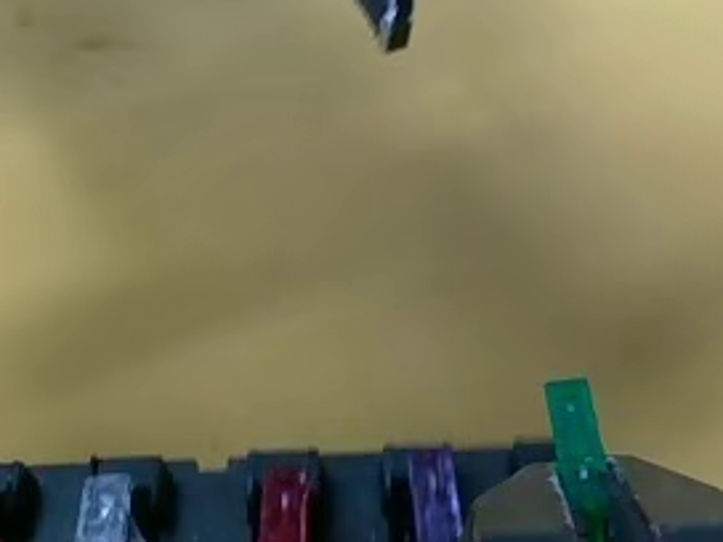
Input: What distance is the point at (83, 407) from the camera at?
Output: 15.5 cm.
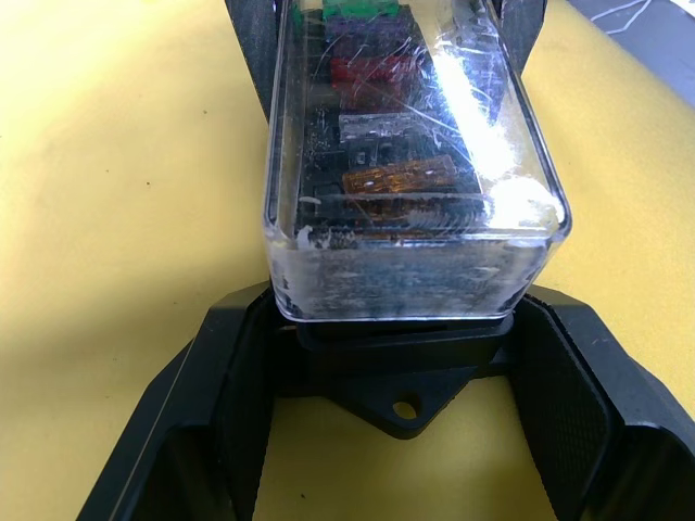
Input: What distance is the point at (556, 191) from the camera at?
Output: 6.8 cm.
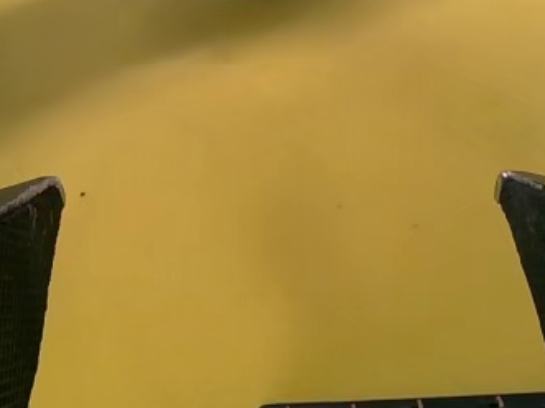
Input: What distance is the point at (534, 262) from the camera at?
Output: 10.1 cm.
